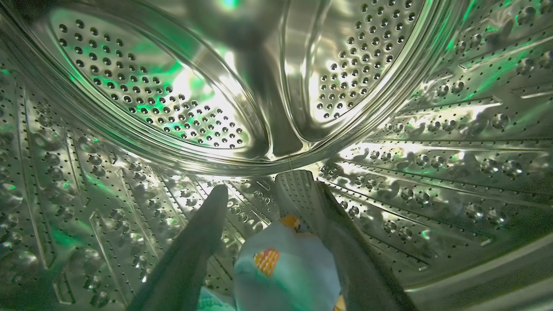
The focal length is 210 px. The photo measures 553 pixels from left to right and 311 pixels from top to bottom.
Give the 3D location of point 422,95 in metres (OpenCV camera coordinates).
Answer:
(0.196, -0.069, 0.274)

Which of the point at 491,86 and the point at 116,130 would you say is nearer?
the point at 491,86

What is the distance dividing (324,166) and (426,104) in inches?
6.87

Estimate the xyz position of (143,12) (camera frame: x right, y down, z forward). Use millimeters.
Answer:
(-149, -155, 234)

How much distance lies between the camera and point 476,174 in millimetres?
195

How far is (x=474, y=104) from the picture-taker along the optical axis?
0.690ft

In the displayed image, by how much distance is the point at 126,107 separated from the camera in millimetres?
321

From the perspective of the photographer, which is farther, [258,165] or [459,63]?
[258,165]

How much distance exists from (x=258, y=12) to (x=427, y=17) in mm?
210

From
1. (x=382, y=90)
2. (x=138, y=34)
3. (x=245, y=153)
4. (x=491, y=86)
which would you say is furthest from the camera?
(x=245, y=153)

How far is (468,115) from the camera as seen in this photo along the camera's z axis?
0.215 m

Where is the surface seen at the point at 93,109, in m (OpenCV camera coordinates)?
(-0.260, -0.055, 0.298)

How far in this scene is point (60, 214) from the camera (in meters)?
0.210

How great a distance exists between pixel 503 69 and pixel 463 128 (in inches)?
2.53

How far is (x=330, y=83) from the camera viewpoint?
31.5 cm

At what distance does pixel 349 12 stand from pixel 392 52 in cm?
8.7

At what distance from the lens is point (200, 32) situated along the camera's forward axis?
0.807ft

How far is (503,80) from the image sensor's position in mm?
185

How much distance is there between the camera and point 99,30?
247 mm

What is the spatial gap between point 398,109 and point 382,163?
8.3 cm

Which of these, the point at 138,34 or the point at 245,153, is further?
the point at 245,153

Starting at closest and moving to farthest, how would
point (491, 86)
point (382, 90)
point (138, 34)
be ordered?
point (491, 86), point (138, 34), point (382, 90)

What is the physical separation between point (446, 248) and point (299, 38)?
27.0 cm
